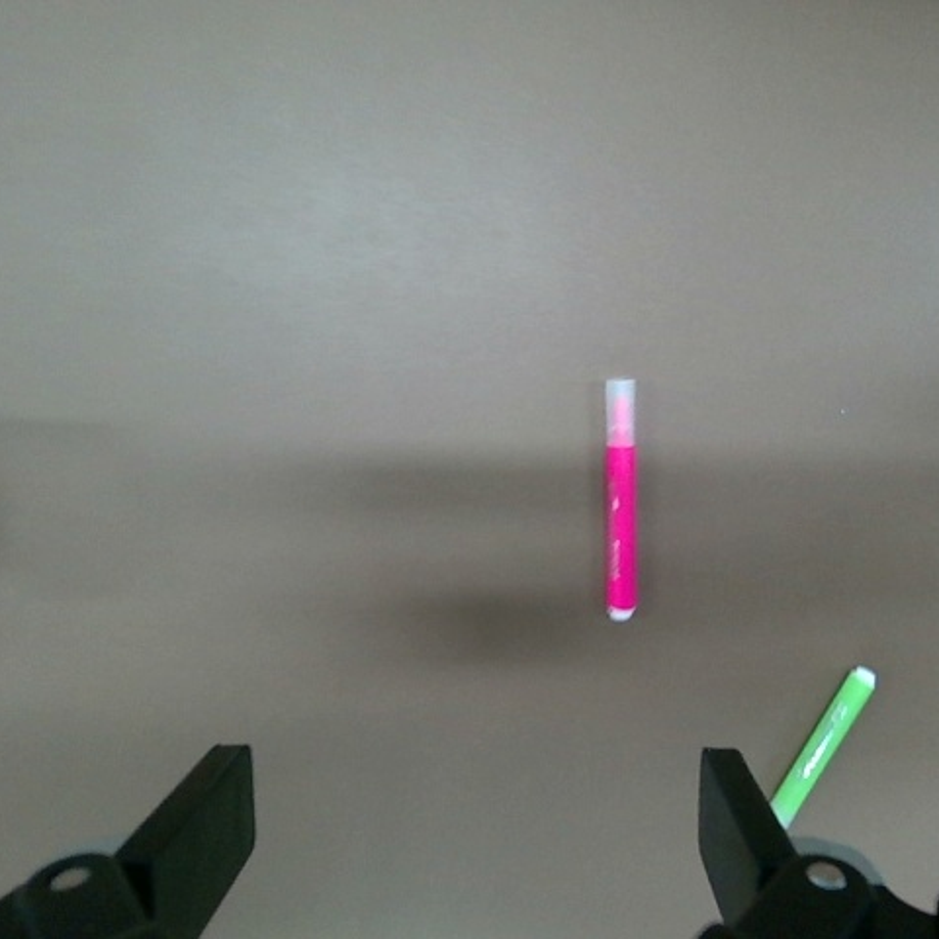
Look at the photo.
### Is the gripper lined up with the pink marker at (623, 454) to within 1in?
no

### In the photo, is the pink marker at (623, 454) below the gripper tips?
no

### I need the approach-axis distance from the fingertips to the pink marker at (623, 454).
24.7cm

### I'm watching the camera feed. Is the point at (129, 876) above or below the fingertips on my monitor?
below

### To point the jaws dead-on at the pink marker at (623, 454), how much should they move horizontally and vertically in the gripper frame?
right: 6.1cm, up: 5.3cm

